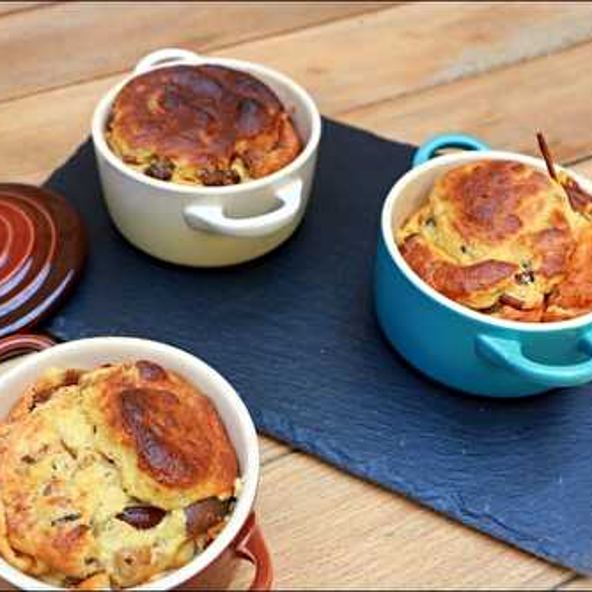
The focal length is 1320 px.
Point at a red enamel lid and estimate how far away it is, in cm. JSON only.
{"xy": [11, 264], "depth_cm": 55.6}
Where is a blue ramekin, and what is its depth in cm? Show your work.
Location: (470, 330)
Endpoints: (381, 220), (591, 380)
Span in pixels = √((591 - 381)² + (380 - 220)²) = 264 px
Physical span ≈ 10.2 cm
Distance = focal length × physical span / span in pixels = 1320 × 10.2 / 264 = 51.0 cm
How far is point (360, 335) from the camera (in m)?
0.560
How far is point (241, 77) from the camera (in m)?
0.586
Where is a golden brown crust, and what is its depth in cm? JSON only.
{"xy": [513, 243], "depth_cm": 51.7}
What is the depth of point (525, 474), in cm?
51.5
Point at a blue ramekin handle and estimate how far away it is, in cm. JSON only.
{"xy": [548, 371], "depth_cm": 48.7}
